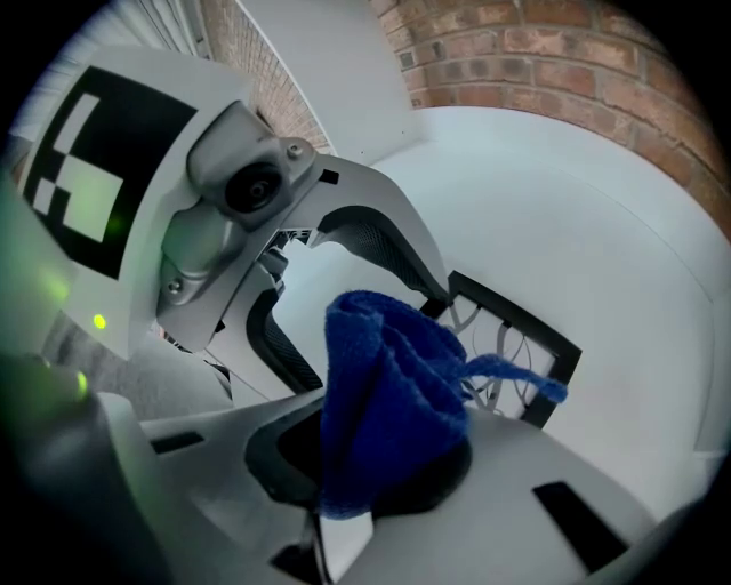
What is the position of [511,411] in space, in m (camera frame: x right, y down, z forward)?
(0.087, 0.068, 0.075)

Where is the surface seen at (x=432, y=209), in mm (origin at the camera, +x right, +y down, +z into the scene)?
(83, -114, 196)

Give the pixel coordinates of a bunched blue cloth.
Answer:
(382, 387)

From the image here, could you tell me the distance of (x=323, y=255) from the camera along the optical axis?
0.23 meters

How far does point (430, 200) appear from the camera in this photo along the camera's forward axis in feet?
0.68

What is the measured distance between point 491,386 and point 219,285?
0.17 meters

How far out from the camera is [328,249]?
0.753 feet

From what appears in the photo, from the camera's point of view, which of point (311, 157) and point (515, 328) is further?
point (515, 328)

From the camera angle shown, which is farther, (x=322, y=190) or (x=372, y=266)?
(x=372, y=266)

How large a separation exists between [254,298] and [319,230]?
0.173 ft

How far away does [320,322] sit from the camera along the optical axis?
0.571ft

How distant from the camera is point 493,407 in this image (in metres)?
0.08

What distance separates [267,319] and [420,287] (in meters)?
0.11

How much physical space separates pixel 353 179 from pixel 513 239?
15.9cm

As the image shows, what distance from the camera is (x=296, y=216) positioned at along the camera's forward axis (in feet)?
0.28

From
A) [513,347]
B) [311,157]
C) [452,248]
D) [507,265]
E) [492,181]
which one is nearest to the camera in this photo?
[311,157]

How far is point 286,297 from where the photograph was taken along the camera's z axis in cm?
21.8

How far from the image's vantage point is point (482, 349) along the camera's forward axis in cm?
10.1
